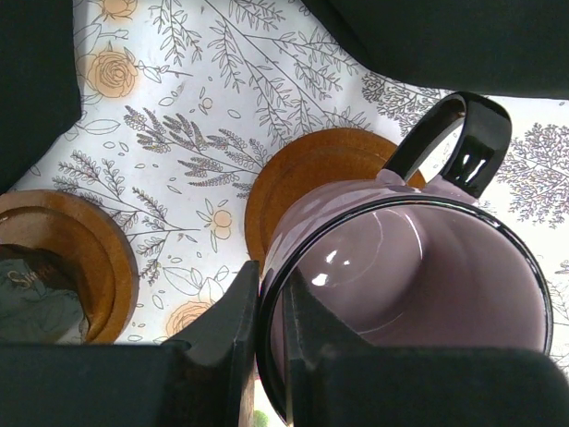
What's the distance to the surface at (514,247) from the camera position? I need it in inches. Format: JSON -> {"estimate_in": 4.4}
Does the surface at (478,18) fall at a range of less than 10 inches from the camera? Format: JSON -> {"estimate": true}
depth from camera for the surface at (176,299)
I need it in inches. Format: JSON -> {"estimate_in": 9.5}
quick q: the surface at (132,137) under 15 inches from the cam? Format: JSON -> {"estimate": true}
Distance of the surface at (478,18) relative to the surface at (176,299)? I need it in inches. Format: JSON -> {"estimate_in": 8.5}
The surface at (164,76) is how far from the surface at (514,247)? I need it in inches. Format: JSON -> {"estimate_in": 7.7}
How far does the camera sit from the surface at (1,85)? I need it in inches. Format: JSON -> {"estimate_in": 7.7}
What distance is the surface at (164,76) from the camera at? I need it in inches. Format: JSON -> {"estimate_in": 8.9}
